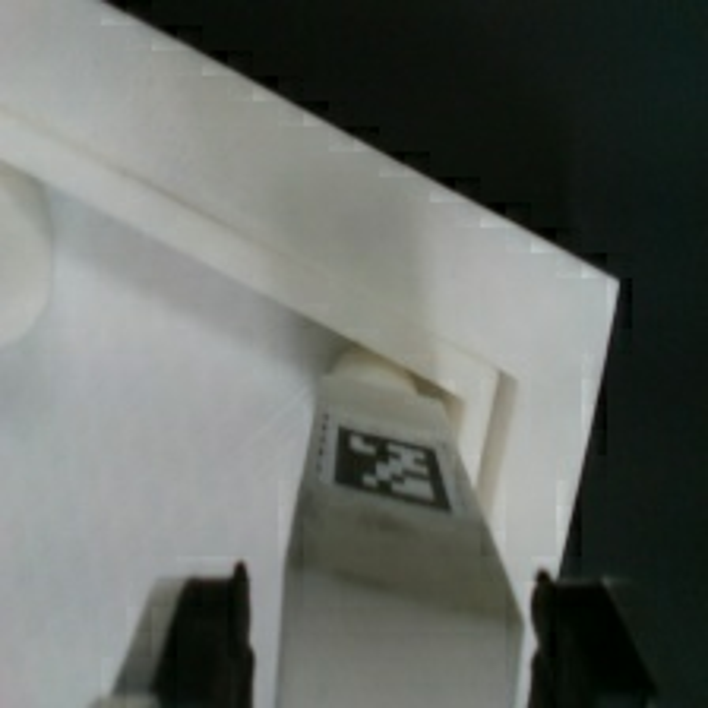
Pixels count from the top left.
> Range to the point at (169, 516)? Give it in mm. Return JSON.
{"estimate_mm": 153}
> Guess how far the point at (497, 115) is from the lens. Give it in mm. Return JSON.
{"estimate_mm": 143}
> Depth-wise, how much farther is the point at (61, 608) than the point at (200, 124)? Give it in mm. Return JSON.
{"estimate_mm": 39}
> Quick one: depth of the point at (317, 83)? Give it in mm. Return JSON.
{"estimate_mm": 141}
